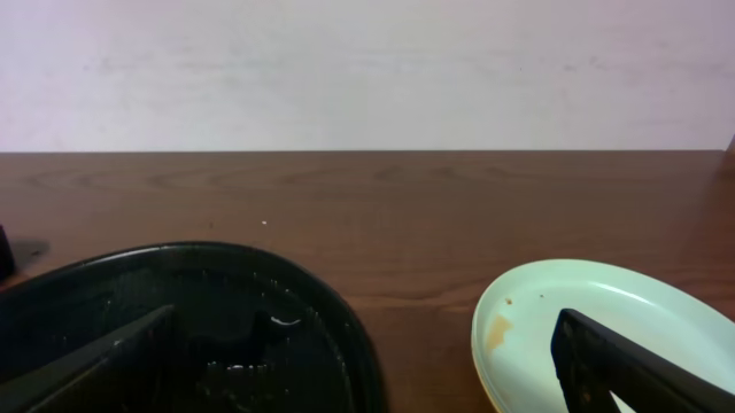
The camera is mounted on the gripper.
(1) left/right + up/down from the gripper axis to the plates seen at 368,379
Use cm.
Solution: 0.2 centimetres right / 14.2 centimetres down
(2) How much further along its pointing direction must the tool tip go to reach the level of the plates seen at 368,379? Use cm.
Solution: 10.9 centimetres
